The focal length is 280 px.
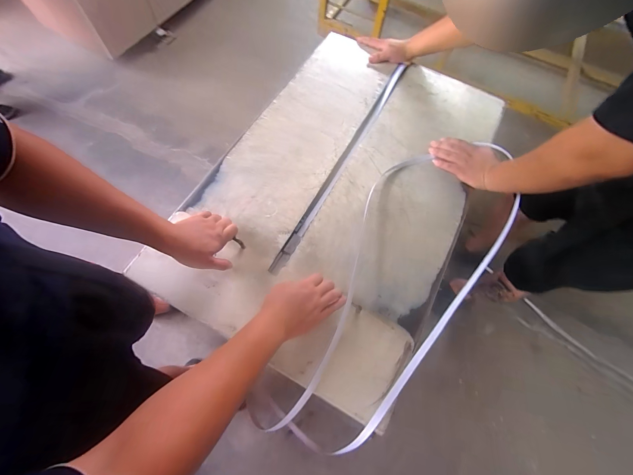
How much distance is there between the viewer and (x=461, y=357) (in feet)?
4.161

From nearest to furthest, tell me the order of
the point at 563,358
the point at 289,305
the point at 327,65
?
the point at 289,305 → the point at 327,65 → the point at 563,358

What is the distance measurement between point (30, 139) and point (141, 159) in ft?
4.153

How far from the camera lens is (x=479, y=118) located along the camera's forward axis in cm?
75.0

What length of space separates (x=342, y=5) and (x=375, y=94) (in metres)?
1.142

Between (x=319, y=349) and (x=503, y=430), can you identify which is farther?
(x=503, y=430)

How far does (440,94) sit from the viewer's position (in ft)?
2.568

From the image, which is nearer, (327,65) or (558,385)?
(327,65)

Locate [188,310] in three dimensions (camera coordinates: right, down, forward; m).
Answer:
(-0.244, 0.139, 0.525)

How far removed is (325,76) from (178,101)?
3.888 feet

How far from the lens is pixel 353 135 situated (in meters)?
0.709

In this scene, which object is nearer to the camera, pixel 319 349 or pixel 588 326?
pixel 319 349

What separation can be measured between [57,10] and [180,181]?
0.971 metres

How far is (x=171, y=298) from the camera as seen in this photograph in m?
0.534

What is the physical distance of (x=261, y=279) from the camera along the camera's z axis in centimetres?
54.9

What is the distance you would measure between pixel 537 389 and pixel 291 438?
3.460ft

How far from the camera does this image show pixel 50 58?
5.107 ft

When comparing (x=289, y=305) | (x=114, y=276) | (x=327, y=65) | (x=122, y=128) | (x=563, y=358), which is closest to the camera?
(x=289, y=305)

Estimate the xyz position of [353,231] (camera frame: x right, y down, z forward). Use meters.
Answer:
(0.081, -0.014, 0.606)

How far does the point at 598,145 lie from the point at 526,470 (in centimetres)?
127.5

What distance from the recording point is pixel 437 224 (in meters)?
0.621

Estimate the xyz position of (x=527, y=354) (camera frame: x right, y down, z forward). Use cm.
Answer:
(94.9, 52.6, 124.1)

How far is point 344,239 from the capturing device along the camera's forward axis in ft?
1.957
